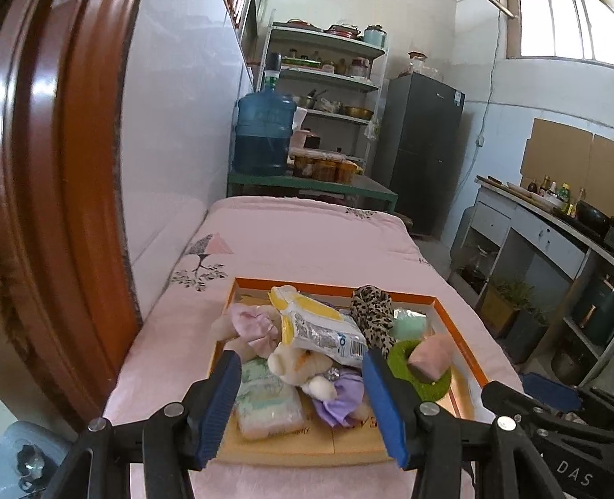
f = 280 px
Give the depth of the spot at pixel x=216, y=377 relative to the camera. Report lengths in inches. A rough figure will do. Its depth is about 4 inches.
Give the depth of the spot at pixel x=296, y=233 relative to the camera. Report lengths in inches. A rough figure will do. Its depth is about 24 inches.
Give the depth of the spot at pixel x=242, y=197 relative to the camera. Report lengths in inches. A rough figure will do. Its depth is about 30 inches.
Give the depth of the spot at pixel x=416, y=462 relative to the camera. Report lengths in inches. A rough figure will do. Its depth is about 2 inches.
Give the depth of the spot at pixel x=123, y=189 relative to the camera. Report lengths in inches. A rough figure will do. Its depth is about 9 inches.
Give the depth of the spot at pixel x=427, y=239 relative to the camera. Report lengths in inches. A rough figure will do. Its depth is about 97 inches.
